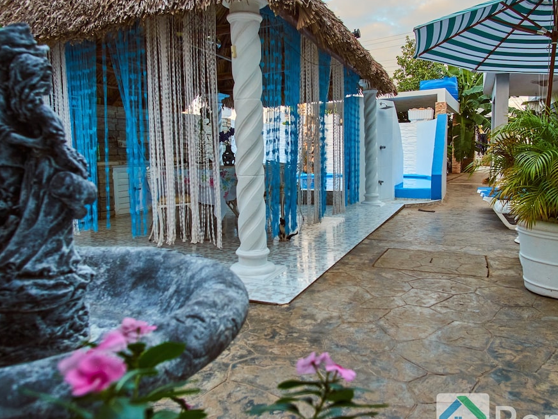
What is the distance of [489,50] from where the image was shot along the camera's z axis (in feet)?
15.0

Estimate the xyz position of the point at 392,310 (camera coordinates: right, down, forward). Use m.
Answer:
(0.78, 0.69, 2.83)

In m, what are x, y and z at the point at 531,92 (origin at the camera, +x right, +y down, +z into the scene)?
(6.58, -3.06, 10.45)

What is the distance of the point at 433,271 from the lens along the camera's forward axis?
12.2 ft

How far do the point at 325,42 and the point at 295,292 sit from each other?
2.43m

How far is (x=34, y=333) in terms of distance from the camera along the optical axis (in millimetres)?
951

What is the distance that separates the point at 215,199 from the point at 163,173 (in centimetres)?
62

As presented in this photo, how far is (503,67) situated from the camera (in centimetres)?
492

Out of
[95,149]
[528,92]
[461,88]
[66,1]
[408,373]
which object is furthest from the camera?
[461,88]

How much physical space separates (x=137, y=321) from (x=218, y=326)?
18 cm

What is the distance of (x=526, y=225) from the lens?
9.66ft

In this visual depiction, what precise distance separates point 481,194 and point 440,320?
493 centimetres

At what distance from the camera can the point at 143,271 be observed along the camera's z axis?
133 cm

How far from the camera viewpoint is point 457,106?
12070 millimetres

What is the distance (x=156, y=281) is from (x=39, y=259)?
0.42m

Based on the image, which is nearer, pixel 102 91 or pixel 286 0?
pixel 286 0

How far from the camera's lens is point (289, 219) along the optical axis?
4.74m

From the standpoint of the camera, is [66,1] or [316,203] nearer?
[66,1]

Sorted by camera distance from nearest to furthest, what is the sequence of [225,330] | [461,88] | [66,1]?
[225,330] → [66,1] → [461,88]

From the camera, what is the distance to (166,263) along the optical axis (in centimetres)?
130

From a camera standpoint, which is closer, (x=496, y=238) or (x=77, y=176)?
(x=77, y=176)

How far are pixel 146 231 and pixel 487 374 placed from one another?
12.7 ft

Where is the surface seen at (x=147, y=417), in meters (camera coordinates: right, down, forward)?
(-0.21, 0.33, 0.67)
